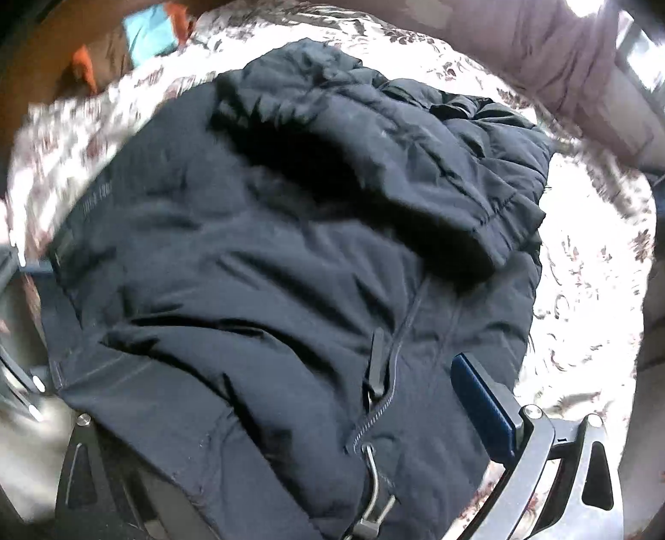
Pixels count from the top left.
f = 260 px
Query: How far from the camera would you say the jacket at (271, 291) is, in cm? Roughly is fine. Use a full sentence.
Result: The jacket at (271, 291) sits 19cm from the camera.
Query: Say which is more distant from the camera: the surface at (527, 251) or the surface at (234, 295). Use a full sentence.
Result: Comparing how far the surface at (527, 251) and the surface at (234, 295) are from the camera, the farther is the surface at (527, 251).
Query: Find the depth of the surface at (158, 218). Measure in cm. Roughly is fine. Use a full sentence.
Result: The depth of the surface at (158, 218) is 20cm.
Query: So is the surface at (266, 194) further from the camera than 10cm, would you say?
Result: yep
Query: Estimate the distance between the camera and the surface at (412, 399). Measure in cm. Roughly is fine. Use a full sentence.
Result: The depth at the surface at (412, 399) is 17cm.
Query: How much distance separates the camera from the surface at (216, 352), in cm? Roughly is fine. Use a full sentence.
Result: The distance between the camera and the surface at (216, 352) comes out to 15cm.
